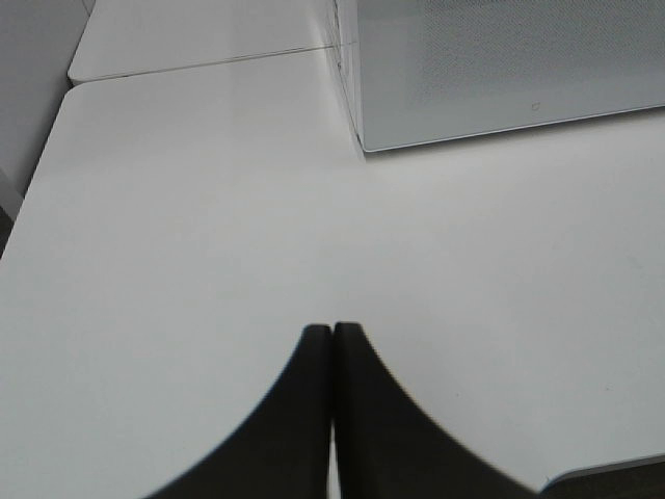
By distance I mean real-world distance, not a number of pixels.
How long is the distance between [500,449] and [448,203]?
0.215 meters

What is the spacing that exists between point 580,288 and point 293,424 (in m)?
0.376

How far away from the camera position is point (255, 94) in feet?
2.026

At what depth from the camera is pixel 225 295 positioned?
427mm

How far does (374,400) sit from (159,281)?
0.395m

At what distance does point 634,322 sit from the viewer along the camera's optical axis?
0.373 meters

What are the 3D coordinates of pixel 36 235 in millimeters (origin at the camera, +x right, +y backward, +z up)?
(-282, -497, -8)

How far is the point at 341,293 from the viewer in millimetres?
417

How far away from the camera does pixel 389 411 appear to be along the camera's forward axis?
0.263 feet

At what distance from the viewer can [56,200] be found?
52.9cm

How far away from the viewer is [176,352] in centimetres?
39.6

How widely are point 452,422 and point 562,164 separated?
27.3 cm

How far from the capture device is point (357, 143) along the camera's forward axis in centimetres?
53.6

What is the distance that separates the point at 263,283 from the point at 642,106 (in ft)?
1.305

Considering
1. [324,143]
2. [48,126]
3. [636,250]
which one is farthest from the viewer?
[48,126]

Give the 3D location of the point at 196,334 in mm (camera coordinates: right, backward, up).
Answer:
(-105, -406, -85)

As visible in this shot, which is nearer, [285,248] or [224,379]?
[224,379]

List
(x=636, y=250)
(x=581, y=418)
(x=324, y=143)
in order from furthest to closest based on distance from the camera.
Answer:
1. (x=324, y=143)
2. (x=636, y=250)
3. (x=581, y=418)

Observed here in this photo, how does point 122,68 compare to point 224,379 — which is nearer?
point 224,379

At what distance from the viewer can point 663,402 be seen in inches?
13.20

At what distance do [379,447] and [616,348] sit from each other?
354mm

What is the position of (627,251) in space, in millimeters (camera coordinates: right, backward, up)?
(237, -414, -19)

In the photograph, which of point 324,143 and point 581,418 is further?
point 324,143
